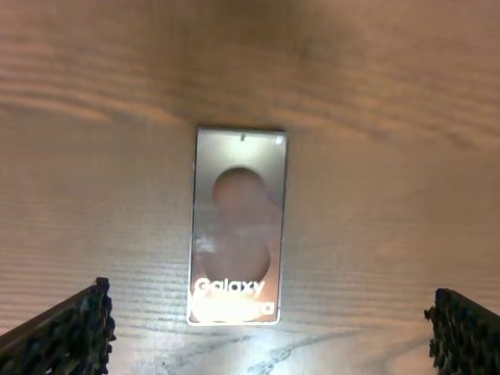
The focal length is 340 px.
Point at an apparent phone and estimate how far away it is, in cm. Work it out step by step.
Position in the image: (242, 155)
Opposite edges: (233, 324), (241, 130)
Apparent span = sqrt((241 - 233)^2 + (324 - 130)^2) = 194 px
True span ≈ 16.5 cm
Depth = focal length * true span / apparent span = 340 * 16.5 / 194 = 28.9 cm
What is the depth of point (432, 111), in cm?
32.7
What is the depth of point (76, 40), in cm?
26.4
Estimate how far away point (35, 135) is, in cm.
26.2
